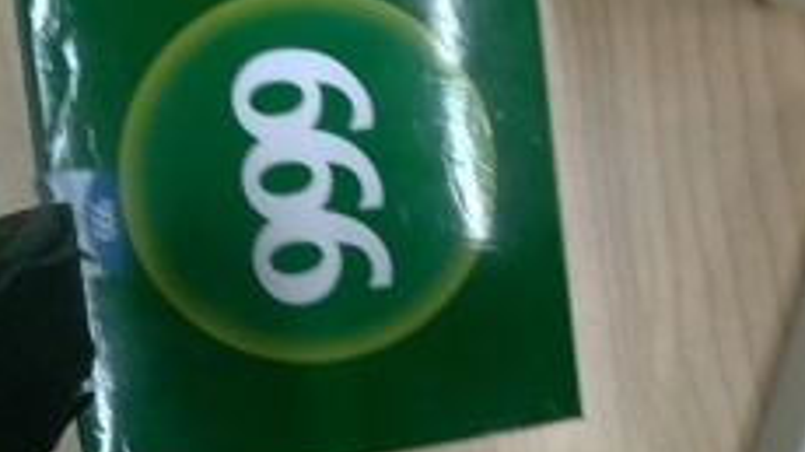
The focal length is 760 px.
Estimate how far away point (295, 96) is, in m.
0.11
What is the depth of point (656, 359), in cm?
19.7
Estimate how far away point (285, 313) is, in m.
0.11
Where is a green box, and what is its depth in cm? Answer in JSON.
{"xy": [281, 54], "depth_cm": 10.8}
